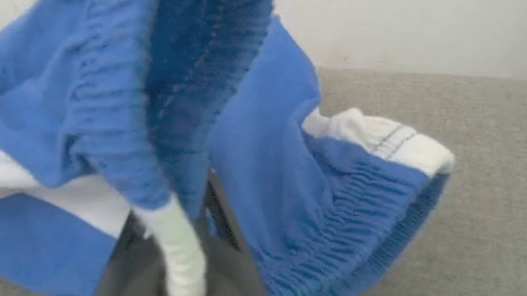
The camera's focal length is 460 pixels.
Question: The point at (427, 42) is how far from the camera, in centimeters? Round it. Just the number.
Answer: 42

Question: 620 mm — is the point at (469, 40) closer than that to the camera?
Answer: yes

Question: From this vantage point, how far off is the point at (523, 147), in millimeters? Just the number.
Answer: 256

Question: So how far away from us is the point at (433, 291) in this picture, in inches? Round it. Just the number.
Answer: 7

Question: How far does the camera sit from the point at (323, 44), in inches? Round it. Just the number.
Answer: 17

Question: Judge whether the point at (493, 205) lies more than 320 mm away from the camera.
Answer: no

